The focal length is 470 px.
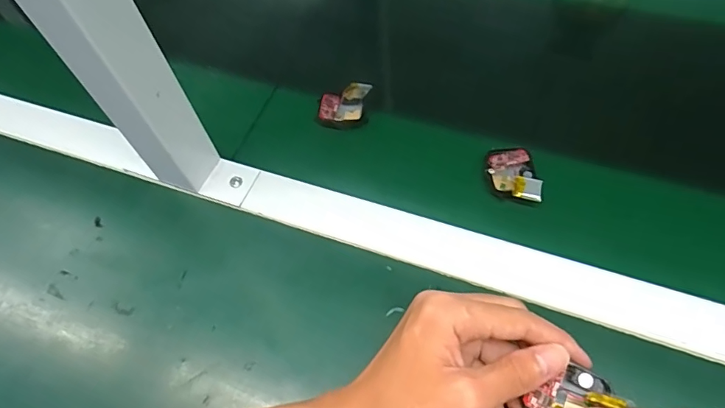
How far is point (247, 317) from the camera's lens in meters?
0.339

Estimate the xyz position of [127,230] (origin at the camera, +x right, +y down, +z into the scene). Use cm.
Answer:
(-19.2, 2.2, 38.1)

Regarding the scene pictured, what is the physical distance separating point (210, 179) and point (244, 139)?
2.09 inches

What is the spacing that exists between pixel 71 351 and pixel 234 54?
1.031 feet

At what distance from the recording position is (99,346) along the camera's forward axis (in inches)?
13.14

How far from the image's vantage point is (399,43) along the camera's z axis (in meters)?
0.881

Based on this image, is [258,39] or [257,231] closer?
[257,231]

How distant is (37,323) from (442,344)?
0.980 ft

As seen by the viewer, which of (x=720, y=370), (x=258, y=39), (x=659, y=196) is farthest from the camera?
(x=258, y=39)

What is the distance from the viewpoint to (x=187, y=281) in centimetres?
35.7

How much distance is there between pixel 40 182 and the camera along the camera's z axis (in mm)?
404

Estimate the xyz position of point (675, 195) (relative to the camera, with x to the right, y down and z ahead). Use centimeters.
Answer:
(25.4, -0.7, 37.9)

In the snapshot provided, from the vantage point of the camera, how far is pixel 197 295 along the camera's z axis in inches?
13.82

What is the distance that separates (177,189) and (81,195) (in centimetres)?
7.9

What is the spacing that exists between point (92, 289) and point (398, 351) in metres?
0.250

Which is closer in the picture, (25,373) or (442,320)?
(442,320)

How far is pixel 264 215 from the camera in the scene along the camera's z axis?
0.383 metres

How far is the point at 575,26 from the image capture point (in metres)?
1.093

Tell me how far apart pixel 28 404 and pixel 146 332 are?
8.2cm

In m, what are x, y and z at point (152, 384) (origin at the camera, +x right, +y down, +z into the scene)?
(-0.143, 0.122, 0.317)

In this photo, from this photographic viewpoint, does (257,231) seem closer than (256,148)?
Yes

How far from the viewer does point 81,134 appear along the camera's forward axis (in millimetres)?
789

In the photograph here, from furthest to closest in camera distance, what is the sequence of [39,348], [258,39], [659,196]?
[258,39] > [659,196] > [39,348]
